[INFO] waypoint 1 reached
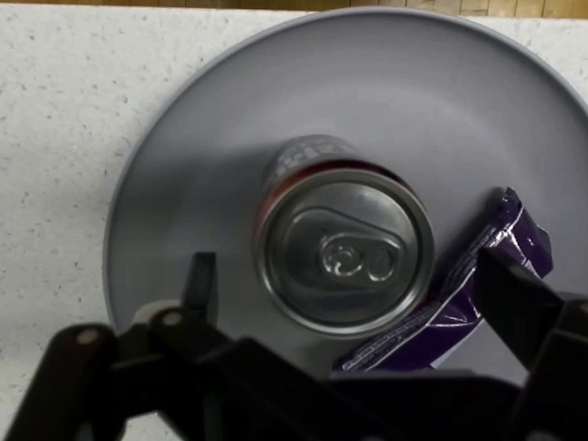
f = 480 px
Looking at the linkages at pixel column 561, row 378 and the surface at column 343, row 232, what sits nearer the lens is the linkages at pixel column 561, row 378.
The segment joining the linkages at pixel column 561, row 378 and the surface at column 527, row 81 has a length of 182 millimetres.
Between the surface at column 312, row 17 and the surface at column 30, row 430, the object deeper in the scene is the surface at column 312, row 17.
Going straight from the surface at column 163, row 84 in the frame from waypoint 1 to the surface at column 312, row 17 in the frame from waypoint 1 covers 78 millimetres.
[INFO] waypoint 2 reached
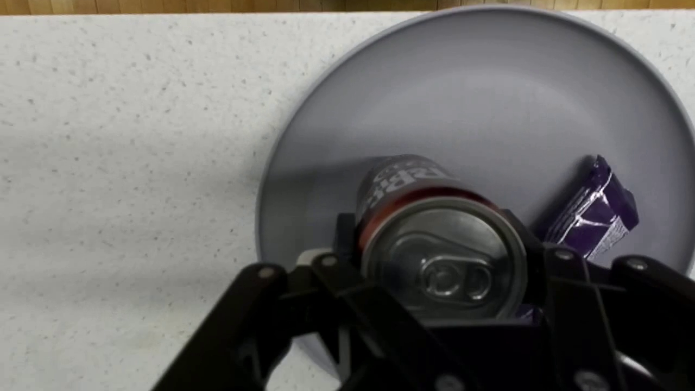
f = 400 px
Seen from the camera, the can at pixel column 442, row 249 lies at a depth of 135 millimetres.
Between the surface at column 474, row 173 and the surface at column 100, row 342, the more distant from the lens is the surface at column 100, row 342.
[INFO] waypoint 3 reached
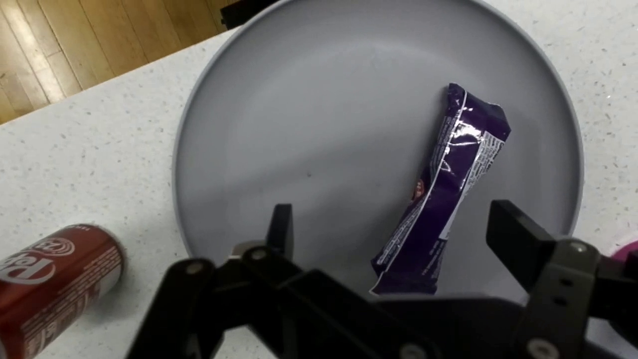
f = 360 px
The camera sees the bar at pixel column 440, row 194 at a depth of 217 millimetres.
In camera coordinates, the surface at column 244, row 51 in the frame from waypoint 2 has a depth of 226 millimetres.
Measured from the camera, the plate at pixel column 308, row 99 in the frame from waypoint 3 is 240 millimetres away.
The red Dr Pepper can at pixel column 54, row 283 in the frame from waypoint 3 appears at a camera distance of 212 millimetres.
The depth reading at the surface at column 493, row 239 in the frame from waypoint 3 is 156 millimetres.
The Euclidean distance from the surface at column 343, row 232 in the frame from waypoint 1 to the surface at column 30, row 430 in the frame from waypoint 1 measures 95 millimetres.
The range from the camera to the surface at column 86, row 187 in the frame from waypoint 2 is 252 millimetres.
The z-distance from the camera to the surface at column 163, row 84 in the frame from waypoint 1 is 230 millimetres.
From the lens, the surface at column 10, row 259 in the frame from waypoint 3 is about 212 millimetres away.
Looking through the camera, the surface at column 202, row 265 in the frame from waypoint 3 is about 106 millimetres away.
